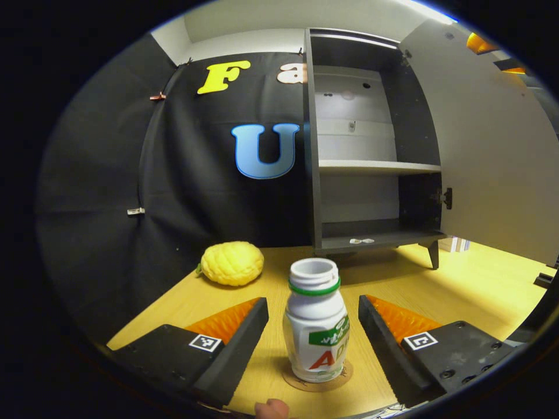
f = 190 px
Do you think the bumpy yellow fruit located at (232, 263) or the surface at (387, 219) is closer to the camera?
the bumpy yellow fruit located at (232, 263)
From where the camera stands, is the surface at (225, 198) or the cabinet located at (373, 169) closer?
the cabinet located at (373, 169)
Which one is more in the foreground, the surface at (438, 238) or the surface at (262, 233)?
the surface at (438, 238)
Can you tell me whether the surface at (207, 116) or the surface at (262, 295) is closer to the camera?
the surface at (262, 295)
